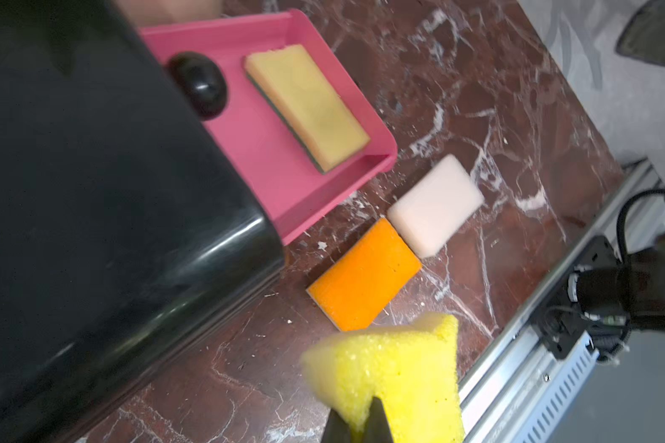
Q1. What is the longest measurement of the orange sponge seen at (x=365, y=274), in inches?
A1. 4.5 inches

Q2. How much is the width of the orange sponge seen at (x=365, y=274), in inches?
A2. 2.6 inches

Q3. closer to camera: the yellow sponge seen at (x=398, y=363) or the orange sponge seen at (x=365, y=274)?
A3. The yellow sponge

